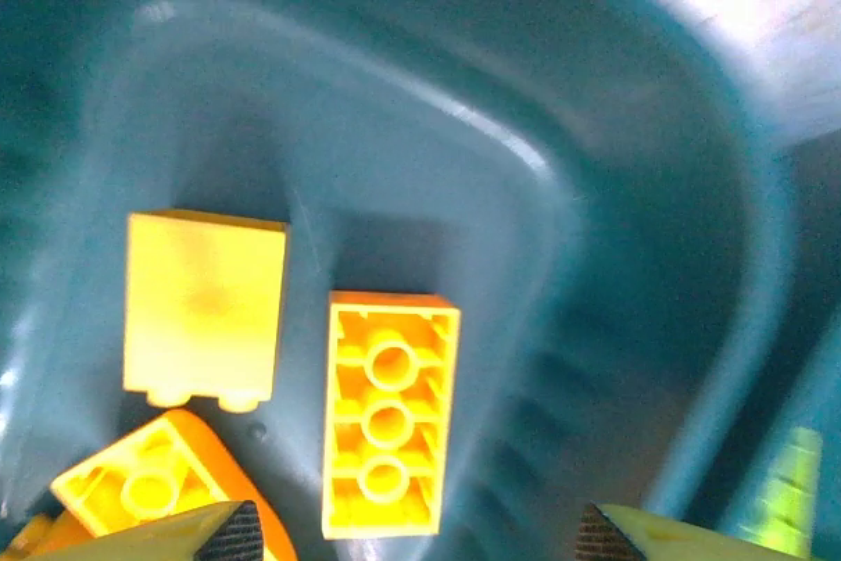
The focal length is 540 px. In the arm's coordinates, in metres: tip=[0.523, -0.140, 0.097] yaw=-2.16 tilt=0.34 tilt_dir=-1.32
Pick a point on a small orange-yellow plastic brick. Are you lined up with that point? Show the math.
Small orange-yellow plastic brick: pixel (170, 468)
Spot straight below the gripper: (376, 422)
Offset right in the image: about -0.052 m
Offset up in the image: about -0.010 m
Image right, in the arm's axes = (cos(yaw), sin(yaw)) = (cos(-2.16), sin(-2.16)) = (-0.556, -0.831)
Image up, in the arm's axes = (-sin(yaw), cos(yaw)) = (0.831, -0.556)
Move = offset right * image right + offset up * image up = -0.052 * (-0.556, -0.831) + (-0.010) * (0.831, -0.556) = (0.021, 0.049) m
Goal = tip + move = (0.523, -0.140) + (0.021, 0.049) = (0.544, -0.091) m
Distance to move = sqrt(0.021^2 + 0.049^2) = 0.053 m
Lined up (within 0.02 m)? 0.053 >= 0.02, so no
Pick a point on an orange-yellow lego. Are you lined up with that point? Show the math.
Orange-yellow lego: pixel (392, 340)
Spot straight below the gripper: (376, 422)
Offset right in the image: about 0.004 m
Offset up in the image: about 0.022 m
Image right, in the arm's axes = (cos(yaw), sin(yaw)) = (cos(-2.16), sin(-2.16)) = (-0.556, -0.831)
Image up, in the arm's axes = (-sin(yaw), cos(yaw)) = (0.831, -0.556)
Move = offset right * image right + offset up * image up = 0.004 * (-0.556, -0.831) + 0.022 * (0.831, -0.556) = (0.016, -0.016) m
Goal = tip + move = (0.523, -0.140) + (0.016, -0.016) = (0.539, -0.156) m
Distance to move = sqrt(0.016^2 + (-0.016)^2) = 0.023 m
Lined up (within 0.02 m)? 0.023 >= 0.02, so no
